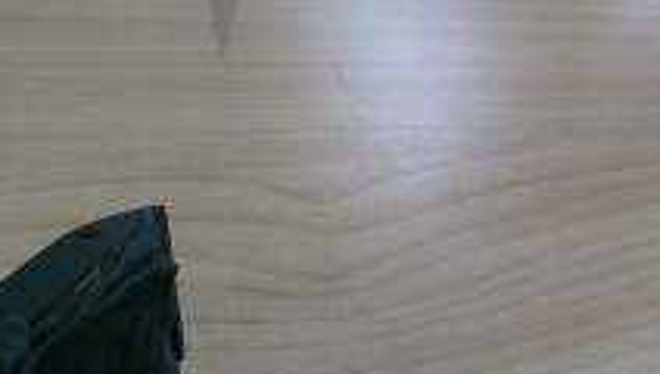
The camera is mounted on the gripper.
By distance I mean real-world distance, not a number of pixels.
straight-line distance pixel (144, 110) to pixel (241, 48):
4.1 centimeters.
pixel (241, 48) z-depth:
22.2 centimeters.
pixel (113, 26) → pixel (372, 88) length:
8.4 centimeters.
